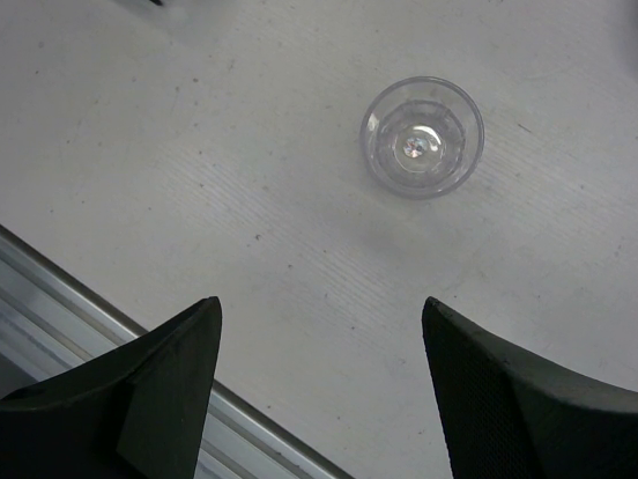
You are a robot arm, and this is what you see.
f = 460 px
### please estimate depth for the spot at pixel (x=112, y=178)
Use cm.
About 35.2 cm from the camera.

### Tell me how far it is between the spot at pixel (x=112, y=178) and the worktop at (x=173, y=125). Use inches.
That's roughly 2.6 in.

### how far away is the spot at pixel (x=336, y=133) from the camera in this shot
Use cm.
It's 31.3 cm away.

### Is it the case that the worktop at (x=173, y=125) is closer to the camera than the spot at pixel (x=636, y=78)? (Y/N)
N

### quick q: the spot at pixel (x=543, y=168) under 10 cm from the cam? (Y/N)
N

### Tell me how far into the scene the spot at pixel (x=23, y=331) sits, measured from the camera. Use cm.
The spot at pixel (x=23, y=331) sits about 38.0 cm away.

